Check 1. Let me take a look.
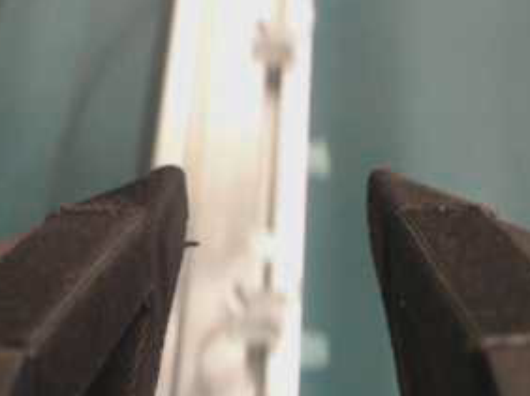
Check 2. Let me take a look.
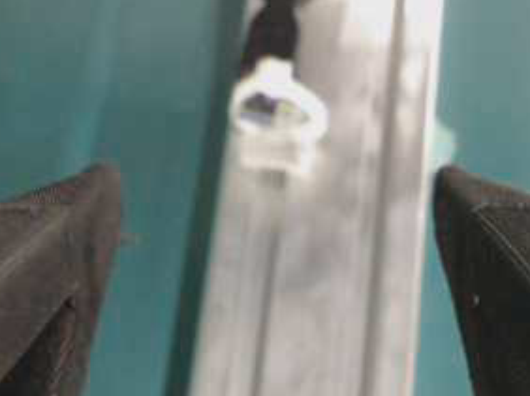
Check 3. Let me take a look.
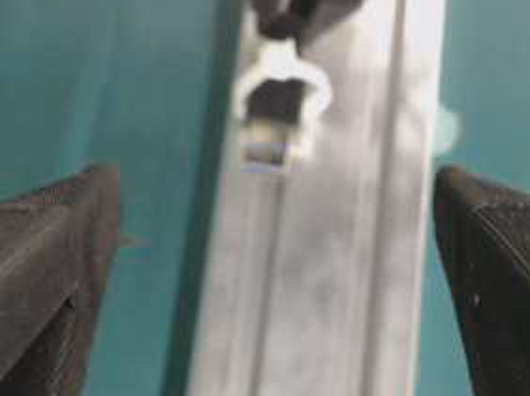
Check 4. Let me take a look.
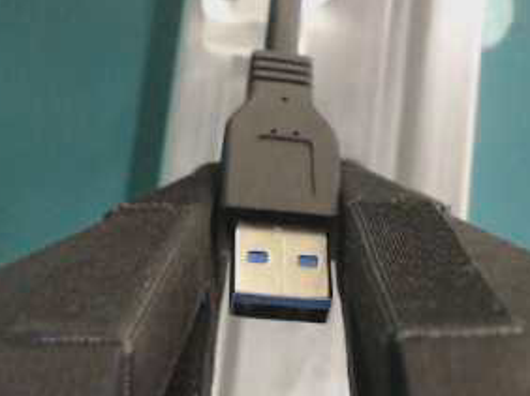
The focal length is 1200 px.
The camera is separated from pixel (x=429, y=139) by 24 centimetres.
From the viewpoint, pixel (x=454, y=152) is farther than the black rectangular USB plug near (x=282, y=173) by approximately 8 centimetres.
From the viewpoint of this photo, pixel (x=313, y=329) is 23 centimetres away.
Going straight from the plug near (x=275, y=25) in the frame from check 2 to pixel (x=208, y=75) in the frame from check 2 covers 5 centimetres.
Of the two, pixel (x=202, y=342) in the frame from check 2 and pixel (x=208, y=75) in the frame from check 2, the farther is pixel (x=208, y=75) in the frame from check 2.
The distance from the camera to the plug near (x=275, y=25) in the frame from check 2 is 34 centimetres.
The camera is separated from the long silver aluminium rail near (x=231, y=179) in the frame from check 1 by 48 centimetres.
